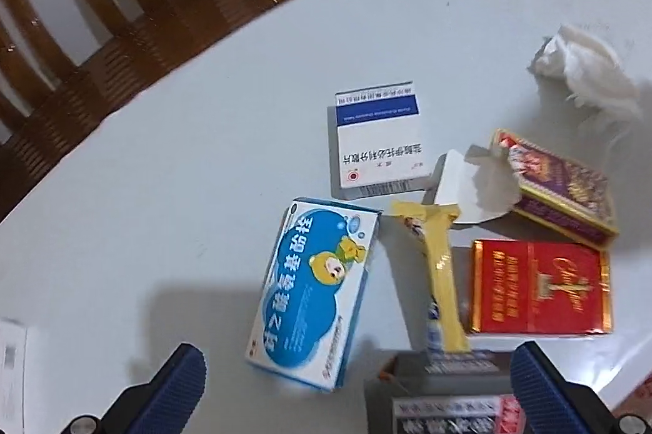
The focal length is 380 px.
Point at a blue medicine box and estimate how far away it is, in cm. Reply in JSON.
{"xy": [310, 293], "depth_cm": 22.8}
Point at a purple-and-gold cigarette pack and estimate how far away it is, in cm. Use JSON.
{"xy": [564, 187], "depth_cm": 20.0}
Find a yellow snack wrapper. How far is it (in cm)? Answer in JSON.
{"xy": [439, 275], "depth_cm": 19.9}
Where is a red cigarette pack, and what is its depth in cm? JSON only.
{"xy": [542, 287], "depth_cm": 20.1}
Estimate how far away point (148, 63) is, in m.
0.77
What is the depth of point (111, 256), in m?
0.29
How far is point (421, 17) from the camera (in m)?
0.32
